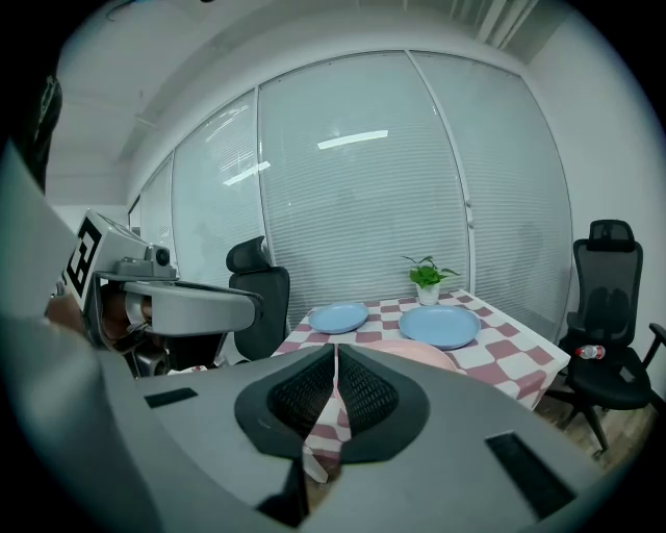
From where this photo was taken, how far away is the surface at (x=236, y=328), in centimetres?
8.3 cm
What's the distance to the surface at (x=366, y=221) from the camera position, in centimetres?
77.3 cm
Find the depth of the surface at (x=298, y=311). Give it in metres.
0.939 m
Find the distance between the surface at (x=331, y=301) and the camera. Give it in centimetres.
88.2 cm
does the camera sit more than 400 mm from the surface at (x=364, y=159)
yes
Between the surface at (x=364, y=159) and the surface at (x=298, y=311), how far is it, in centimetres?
94.7 cm
